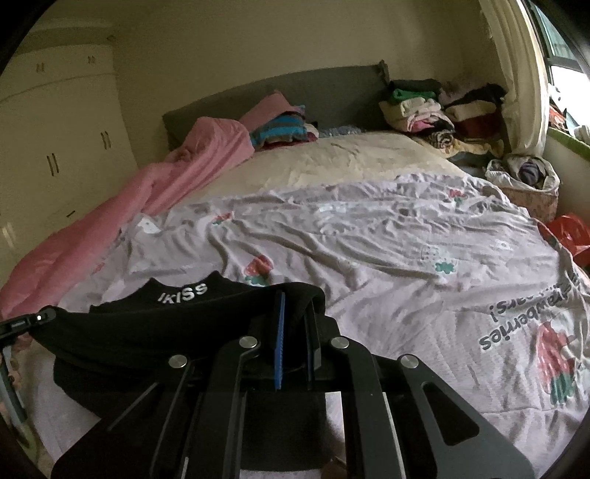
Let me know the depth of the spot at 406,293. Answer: The depth is 0.256 m.
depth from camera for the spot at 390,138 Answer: Its depth is about 1.184 m.
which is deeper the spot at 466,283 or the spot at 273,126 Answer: I'd go with the spot at 273,126.
